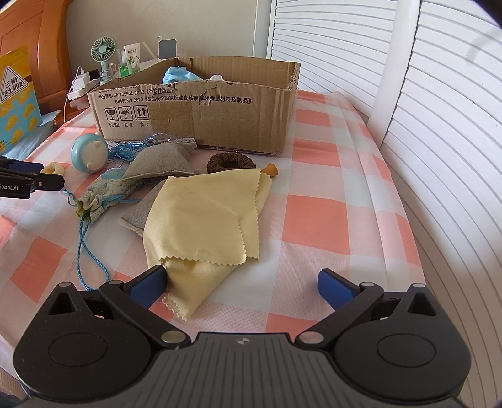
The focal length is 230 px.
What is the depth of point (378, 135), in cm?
34.8
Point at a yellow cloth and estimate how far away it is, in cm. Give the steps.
Position in the image: (201, 227)
Opposite edges: (144, 231), (258, 250)
Apparent span = √((258 − 144)² + (250 − 231)²) = 116 px
Real span ≈ 7.9 cm
Distance = focal length × real span / apparent span = 230 × 7.9 / 116 = 15.7 cm
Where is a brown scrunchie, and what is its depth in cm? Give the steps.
Position in the image: (222, 162)
Opposite edges: (207, 163), (250, 159)
Apparent span = √((250 − 207)² + (163 − 159)²) = 43 px
Real span ≈ 4.3 cm
Distance = focal length × real span / apparent span = 230 × 4.3 / 43 = 23.0 cm
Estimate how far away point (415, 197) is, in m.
0.291
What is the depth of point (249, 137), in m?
0.236
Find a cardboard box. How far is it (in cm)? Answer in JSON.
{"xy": [243, 112], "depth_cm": 21.6}
